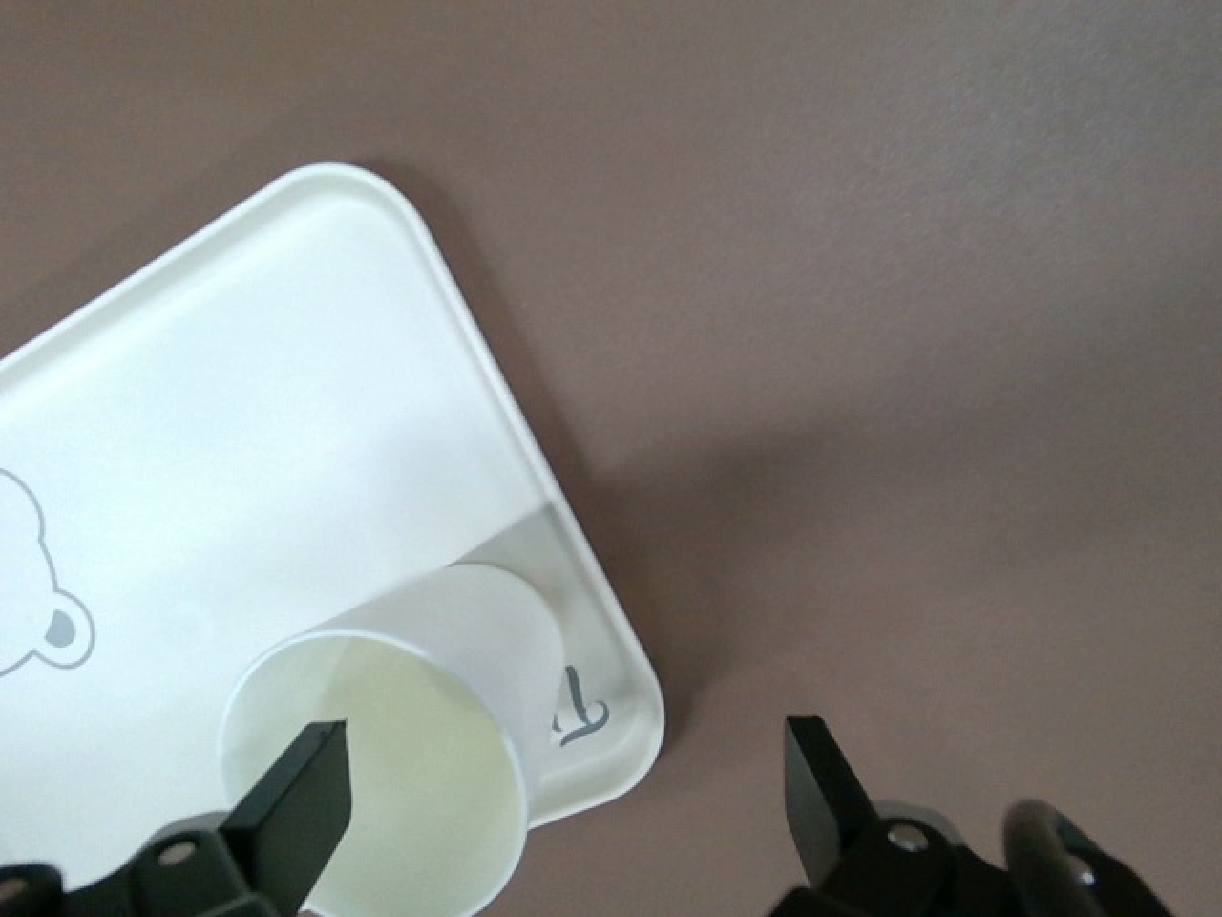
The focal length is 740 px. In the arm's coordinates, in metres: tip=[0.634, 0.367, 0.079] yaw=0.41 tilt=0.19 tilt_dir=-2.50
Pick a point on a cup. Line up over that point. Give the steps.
Cup: pixel (430, 788)
Where the gripper would land: (621, 614)
Gap right in the image ≈ -0.042 m
Gap up in the image ≈ -0.029 m
Image right, in the arm's axes = (cos(yaw), sin(yaw)) = (cos(0.41), sin(0.41)) = (0.917, 0.399)
Image up, in the arm's axes = (-sin(yaw), cos(yaw)) = (-0.399, 0.917)
Move = gap right × image right + gap up × image up = -0.042 × (0.917, 0.399) + (-0.029) × (-0.399, 0.917) = (-0.027, -0.043) m
Goal = tip + move = (0.634, 0.367) + (-0.027, -0.043) = (0.607, 0.324) m
Length of the move = √((-0.027)² + (-0.043)²) = 0.051 m
Lined up already (within 0.02 m)? 0.051 ≥ 0.02, so no
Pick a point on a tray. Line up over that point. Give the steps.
Tray: pixel (273, 428)
Where the gripper would land: (621, 614)
Gap right in the image ≈ -0.114 m
Gap up in the image ≈ 0.058 m
Image right, in the arm's axes = (cos(yaw), sin(yaw)) = (cos(0.41), sin(0.41)) = (0.917, 0.399)
Image up, in the arm's axes = (-sin(yaw), cos(yaw)) = (-0.399, 0.917)
Move = gap right × image right + gap up × image up = -0.114 × (0.917, 0.399) + 0.058 × (-0.399, 0.917) = (-0.128, 0.008) m
Goal = tip + move = (0.634, 0.367) + (-0.128, 0.008) = (0.506, 0.375) m
Length of the move = √((-0.128)² + 0.008²) = 0.128 m
Lined up already (within 0.02 m)? 0.128 ≥ 0.02, so no
